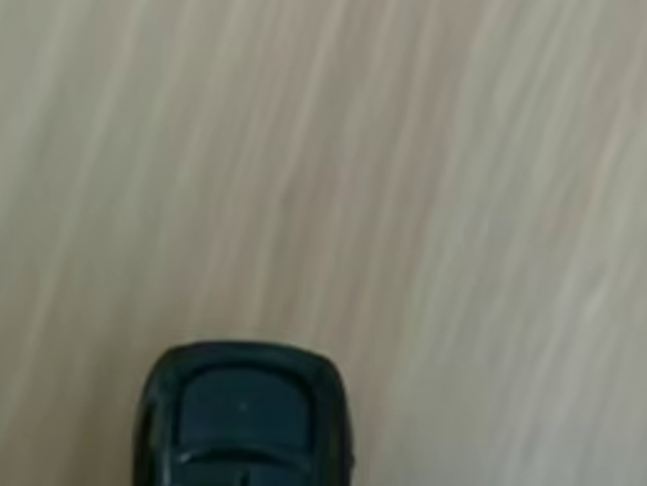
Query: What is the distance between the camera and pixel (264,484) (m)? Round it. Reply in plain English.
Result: Measured from the camera, pixel (264,484) is 0.11 m away.
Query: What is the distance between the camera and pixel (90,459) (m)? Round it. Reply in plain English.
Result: Measured from the camera, pixel (90,459) is 0.14 m away.
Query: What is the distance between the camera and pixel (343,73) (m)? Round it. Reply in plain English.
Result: Measured from the camera, pixel (343,73) is 0.16 m away.
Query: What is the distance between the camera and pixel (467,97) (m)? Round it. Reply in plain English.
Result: Measured from the camera, pixel (467,97) is 0.16 m away.
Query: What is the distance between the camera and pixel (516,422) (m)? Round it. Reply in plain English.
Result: Measured from the camera, pixel (516,422) is 0.15 m away.
